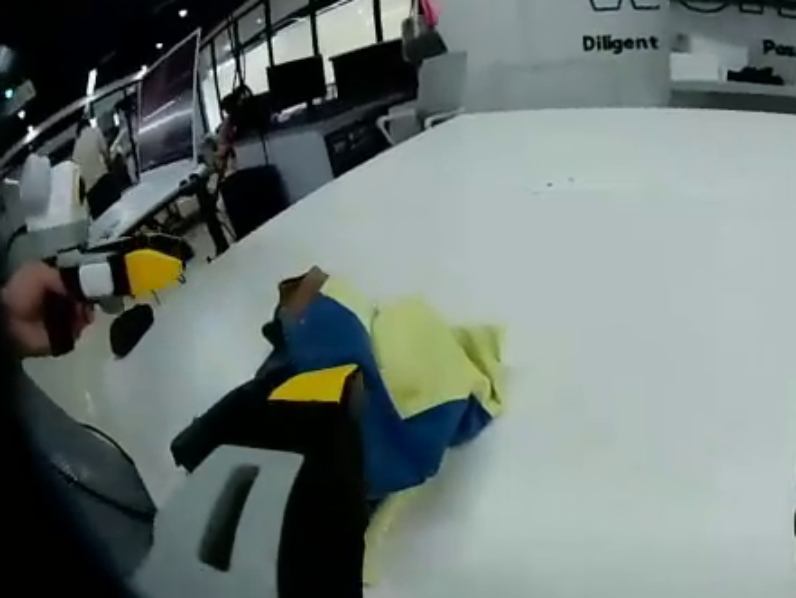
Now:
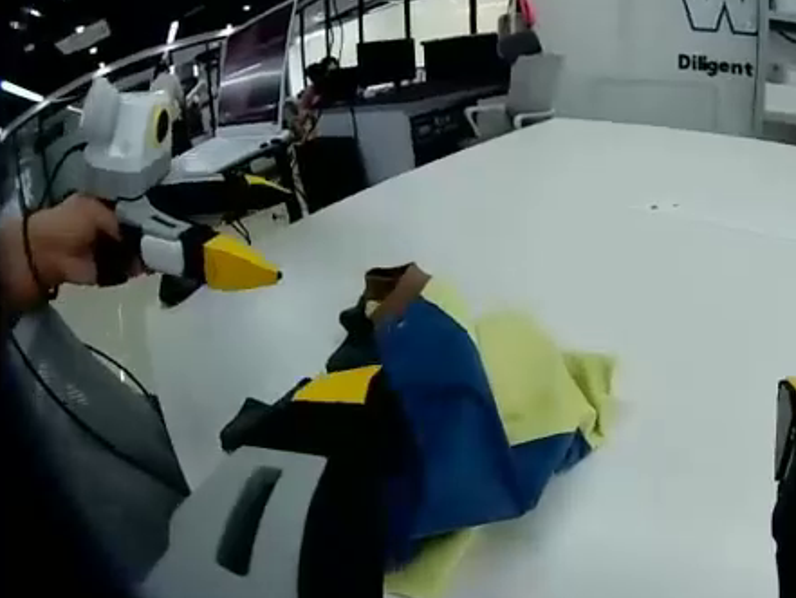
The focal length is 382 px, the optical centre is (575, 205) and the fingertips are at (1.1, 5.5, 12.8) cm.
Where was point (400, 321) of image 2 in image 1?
[301, 319]
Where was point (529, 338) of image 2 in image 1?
[419, 317]
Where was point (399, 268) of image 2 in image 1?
[305, 274]
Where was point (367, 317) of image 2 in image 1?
[281, 323]
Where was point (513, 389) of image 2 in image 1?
[406, 366]
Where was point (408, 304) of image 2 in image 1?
[308, 302]
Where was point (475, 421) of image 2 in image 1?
[372, 401]
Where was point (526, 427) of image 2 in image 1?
[420, 400]
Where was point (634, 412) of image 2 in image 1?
[527, 377]
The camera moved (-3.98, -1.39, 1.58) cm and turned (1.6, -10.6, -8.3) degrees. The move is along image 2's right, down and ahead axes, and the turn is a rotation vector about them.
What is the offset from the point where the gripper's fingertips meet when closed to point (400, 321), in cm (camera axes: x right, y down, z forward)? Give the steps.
Match in image 1: (301, 319)
Lens distortion: large, but it mostly cancels out here
With the camera's turn undone = (301, 319) rotated by (-1.6, 10.6, 8.3) degrees = (383, 286)
Disparity in y = 286 - 321 = -35 px
Pixels from centre = 286 - 205 = 81 px
Depth = (focal length × move down - pixels from centre × move ahead) / disparity = (382 × (-1.39) - 81 × 1.58) / (-35) = (-530.98 - 127.98) / (-35) = -658.96 / (-35) = 18.8 cm
Right of the camera ≈ -9.7 cm
Down from the camera ≈ 6.4 cm
Offset = (right, down, depth) - fingertips = (-9.7, 6.4, 18.8) - (1.1, 5.5, 12.8) = (-10.8, 0.9, 6.0) cm
Would the fingertips close on that exact spot? no
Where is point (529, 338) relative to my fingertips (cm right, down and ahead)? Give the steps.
Match in image 1: (419, 317)
Lens distortion: too large to triangulate
Estimated depth ≈ 22.8 cm
Right of the camera ≈ -2.9 cm
Down from the camera ≈ 8.4 cm
Offset = (right, down, depth) - fingertips = (-2.9, 8.4, 22.8) - (1.1, 5.5, 12.8) = (-4.0, 2.9, 10.0) cm
Would the fingertips close on that exact spot? no
